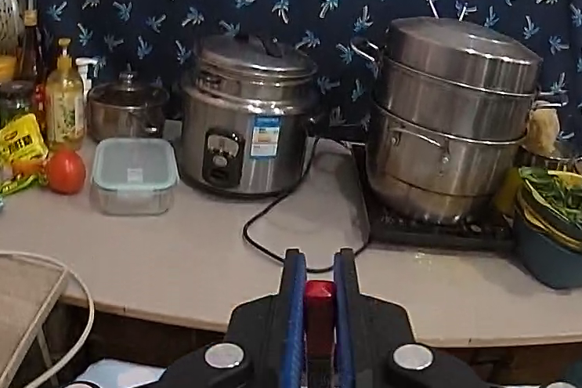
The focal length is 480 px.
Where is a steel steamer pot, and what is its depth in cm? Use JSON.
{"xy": [455, 92], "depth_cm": 71.5}
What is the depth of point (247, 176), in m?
0.838
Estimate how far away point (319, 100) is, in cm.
113.1
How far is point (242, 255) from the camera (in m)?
0.723
